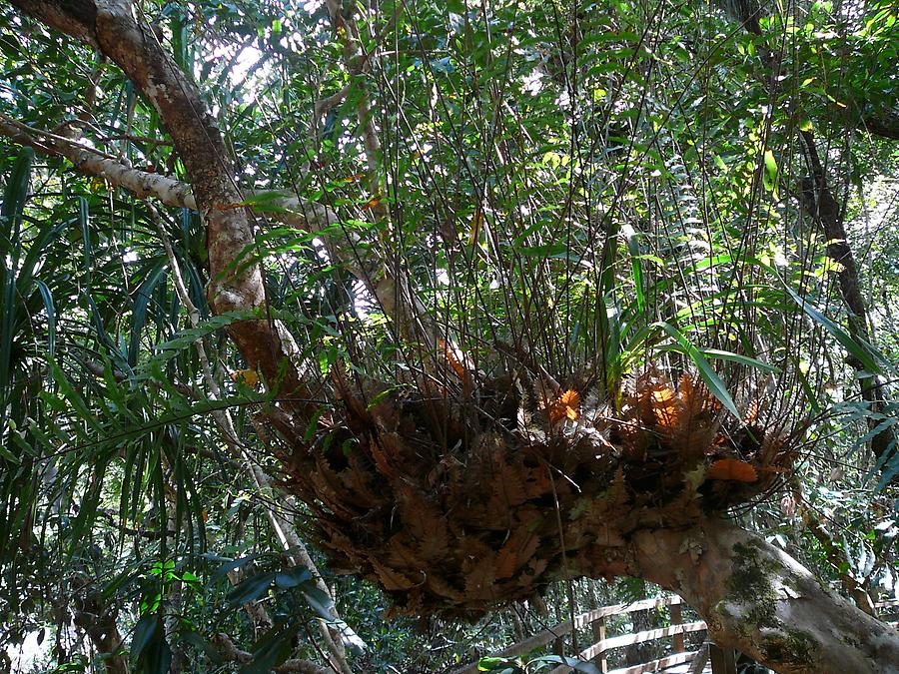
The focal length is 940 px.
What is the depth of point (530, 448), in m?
2.58
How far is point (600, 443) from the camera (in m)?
2.57
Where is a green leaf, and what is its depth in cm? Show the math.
Position in the image: (702, 368)
Endpoints: (662, 321), (741, 417)
Size in pixels = sqrt((741 - 662)^2 + (417 - 321)^2) = 124 px
Physical size: about 31.0 cm
Distance = focal length * physical size / size in pixels = 940 * 31.0 / 124 = 235.0 cm
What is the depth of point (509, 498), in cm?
257.1
